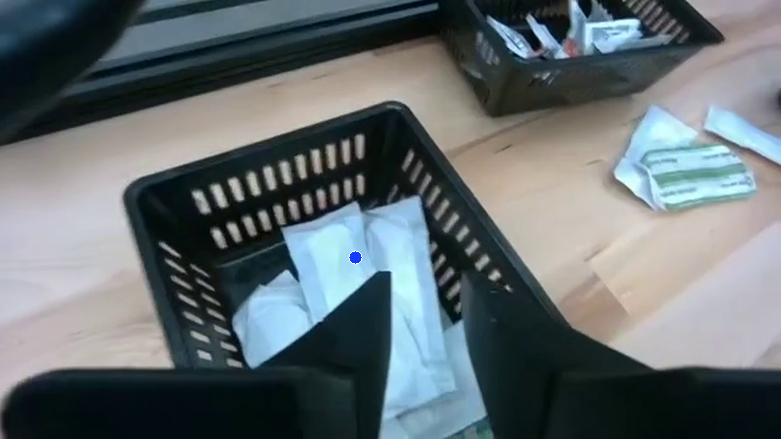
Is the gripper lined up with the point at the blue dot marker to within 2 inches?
Yes
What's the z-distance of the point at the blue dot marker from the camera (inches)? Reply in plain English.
The estimated depth of the point at the blue dot marker from the camera is 6.6 inches.
